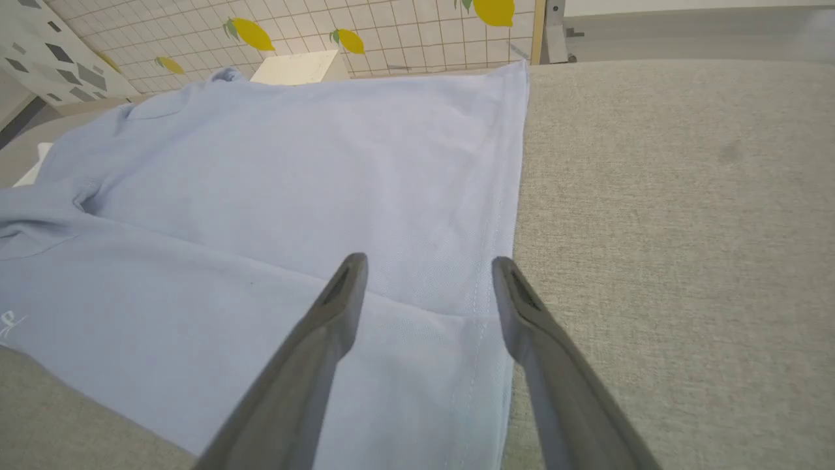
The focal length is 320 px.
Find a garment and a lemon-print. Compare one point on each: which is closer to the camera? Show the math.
Garment: at (198, 207), depth ≈ 23.9 cm
Lemon-print: at (239, 27), depth ≈ 79.6 cm
Depths: 23.9 < 79.6
Closer to the camera: garment
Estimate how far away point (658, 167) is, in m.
0.190
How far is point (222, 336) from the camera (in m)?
0.178
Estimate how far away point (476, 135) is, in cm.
23.2
